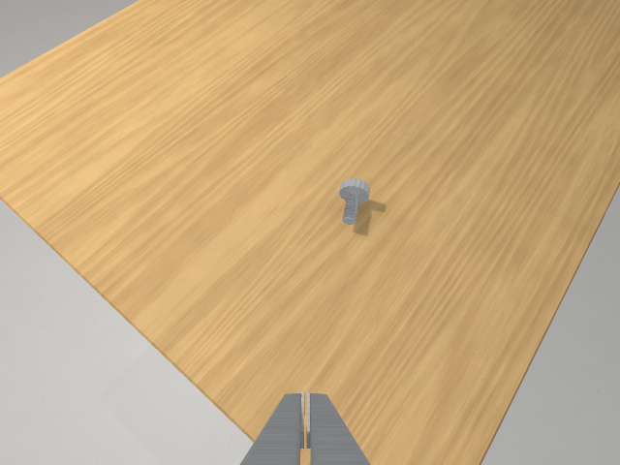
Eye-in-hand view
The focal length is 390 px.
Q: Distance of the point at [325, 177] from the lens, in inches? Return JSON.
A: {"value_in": 15.6}
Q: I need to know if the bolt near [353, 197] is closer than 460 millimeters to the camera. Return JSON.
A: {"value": true}
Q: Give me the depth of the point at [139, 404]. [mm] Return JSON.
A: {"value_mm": 980}
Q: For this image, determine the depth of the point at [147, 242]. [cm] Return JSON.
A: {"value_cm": 35.7}
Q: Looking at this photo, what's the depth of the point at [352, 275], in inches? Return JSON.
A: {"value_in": 13.5}
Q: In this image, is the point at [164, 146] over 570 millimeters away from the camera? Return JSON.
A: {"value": false}
